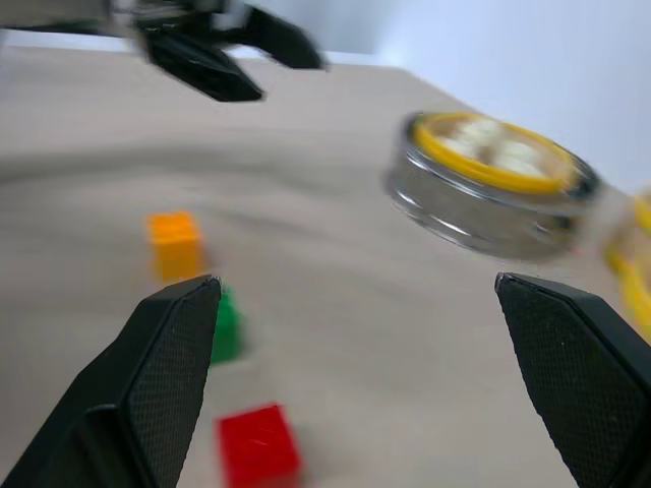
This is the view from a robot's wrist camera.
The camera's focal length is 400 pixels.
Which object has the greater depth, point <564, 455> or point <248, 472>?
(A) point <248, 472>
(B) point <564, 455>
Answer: (A) point <248, 472>
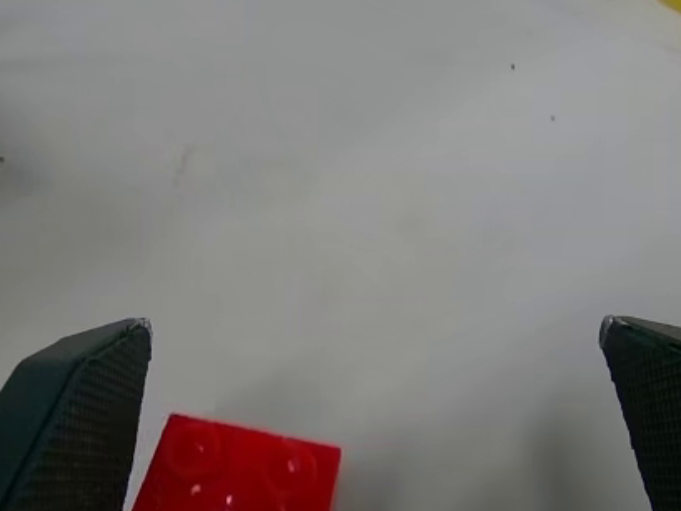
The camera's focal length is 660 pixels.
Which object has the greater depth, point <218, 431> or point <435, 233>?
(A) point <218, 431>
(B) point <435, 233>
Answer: (B) point <435, 233>
